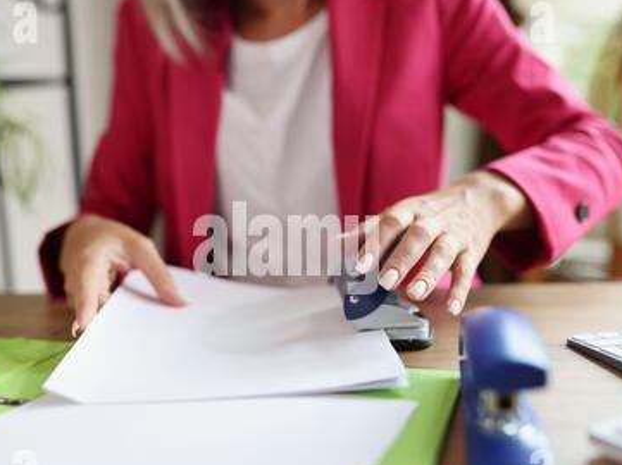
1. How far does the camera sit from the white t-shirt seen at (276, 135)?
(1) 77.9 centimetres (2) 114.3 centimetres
(2)
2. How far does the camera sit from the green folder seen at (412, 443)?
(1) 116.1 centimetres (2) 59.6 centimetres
(2)
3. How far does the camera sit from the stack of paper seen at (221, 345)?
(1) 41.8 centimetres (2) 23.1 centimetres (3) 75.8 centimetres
(3)
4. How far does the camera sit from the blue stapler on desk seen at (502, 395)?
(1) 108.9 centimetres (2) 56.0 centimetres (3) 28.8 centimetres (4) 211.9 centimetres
(2)
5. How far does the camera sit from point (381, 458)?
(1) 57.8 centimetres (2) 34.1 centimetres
(1)
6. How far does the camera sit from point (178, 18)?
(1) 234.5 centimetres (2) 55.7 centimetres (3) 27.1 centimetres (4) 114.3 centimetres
(4)
